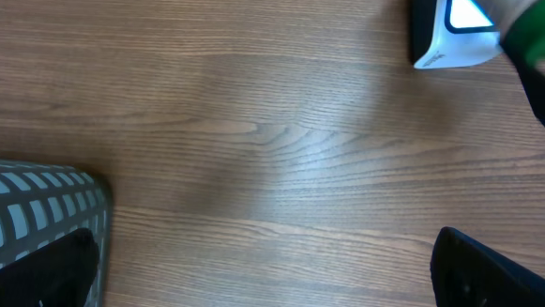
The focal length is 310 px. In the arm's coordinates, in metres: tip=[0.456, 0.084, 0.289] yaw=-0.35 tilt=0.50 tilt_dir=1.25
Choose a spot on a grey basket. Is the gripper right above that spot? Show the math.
Grey basket: pixel (18, 203)
Spot straight below the gripper: (248, 175)
Gap right in the image ≈ -0.156 m
Gap up in the image ≈ -0.007 m
Image right, in the arm's axes = (cos(yaw), sin(yaw)) = (cos(-0.35), sin(-0.35)) = (0.939, -0.343)
Image up, in the arm's axes = (-sin(yaw), cos(yaw)) = (0.343, 0.939)
Move = gap right × image right + gap up × image up = -0.156 × (0.939, -0.343) + (-0.007) × (0.343, 0.939) = (-0.149, 0.047) m
Target = tip + move = (0.456, 0.084) + (-0.149, 0.047) = (0.307, 0.131) m
Distance to move = √((-0.149)² + 0.047²) = 0.156 m
Lined up (within 0.02 m)? 0.156 ≥ 0.02, so no
